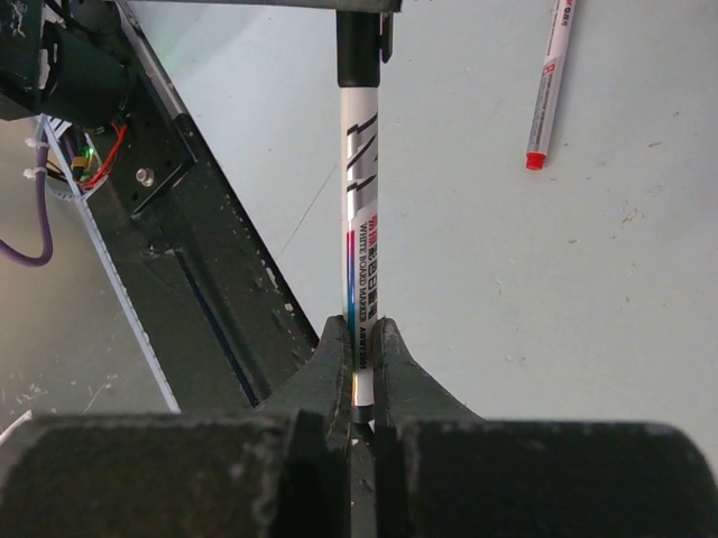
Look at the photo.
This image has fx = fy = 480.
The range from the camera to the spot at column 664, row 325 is 9 inches.
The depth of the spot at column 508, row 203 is 11 inches.
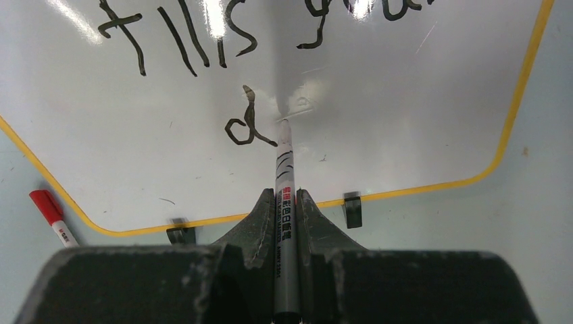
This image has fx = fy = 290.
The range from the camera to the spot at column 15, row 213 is 12 inches.
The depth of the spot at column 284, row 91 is 8 inches.
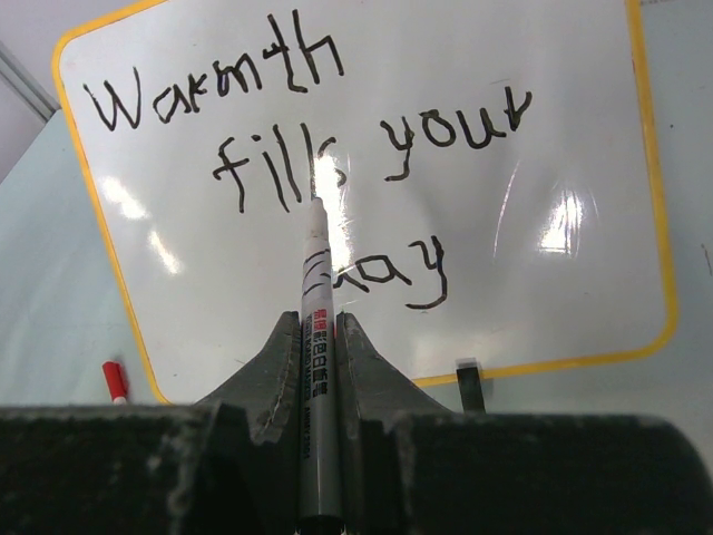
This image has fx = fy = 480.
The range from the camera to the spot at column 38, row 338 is 19 inches.
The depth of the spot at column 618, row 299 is 11 inches.
